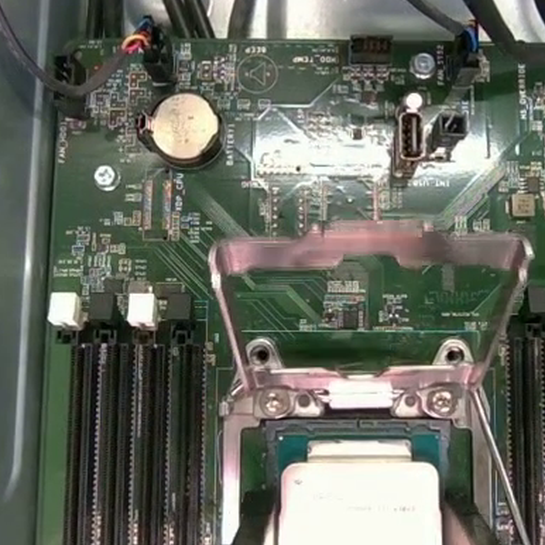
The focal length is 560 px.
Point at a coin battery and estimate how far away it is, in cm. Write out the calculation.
Position in the image: (184, 129)
Endpoints: (155, 102), (212, 159)
Size in the image = sqrt((212 - 155)^2 + (159 - 102)^2) = 81 px
Real size: about 2.4 cm
Depth = focal length * real size / size in the image = 560 * 2.4 / 81 = 16.6 cm
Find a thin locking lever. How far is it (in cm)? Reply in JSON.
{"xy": [501, 475], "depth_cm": 15.7}
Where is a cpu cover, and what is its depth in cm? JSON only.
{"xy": [367, 242], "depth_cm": 16.5}
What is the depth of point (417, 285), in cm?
16.4
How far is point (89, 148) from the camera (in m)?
0.167
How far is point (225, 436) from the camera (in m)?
0.157
